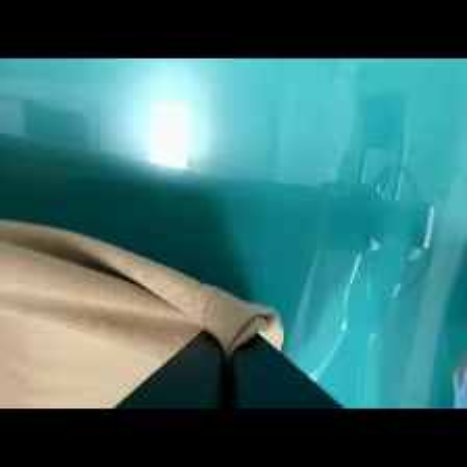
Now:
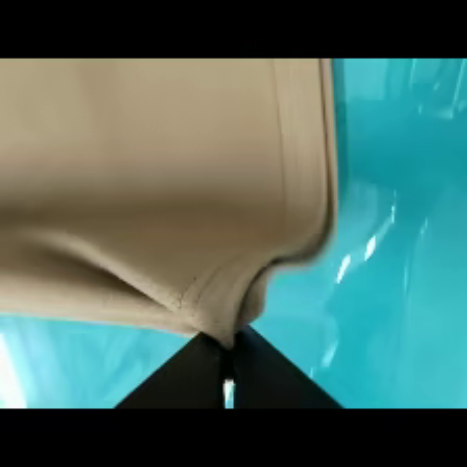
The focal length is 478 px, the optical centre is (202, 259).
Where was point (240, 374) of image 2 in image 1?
on the gripper
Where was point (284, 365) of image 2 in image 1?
on the gripper
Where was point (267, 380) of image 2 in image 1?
on the gripper
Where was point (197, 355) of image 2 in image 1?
on the gripper
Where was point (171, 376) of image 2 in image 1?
on the gripper
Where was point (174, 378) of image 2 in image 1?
on the gripper
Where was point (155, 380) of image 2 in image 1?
on the gripper
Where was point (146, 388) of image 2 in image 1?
on the gripper
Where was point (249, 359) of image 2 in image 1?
on the gripper
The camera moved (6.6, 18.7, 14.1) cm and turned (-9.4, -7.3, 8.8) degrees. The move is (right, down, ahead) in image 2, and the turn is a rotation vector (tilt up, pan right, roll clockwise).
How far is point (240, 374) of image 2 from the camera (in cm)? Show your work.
In image 1: it moves with the camera, so can't triangulate
Depth by eye ≈ 12.8 cm
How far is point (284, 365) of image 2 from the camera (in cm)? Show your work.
In image 1: it moves with the camera, so can't triangulate
Depth by eye ≈ 12.8 cm
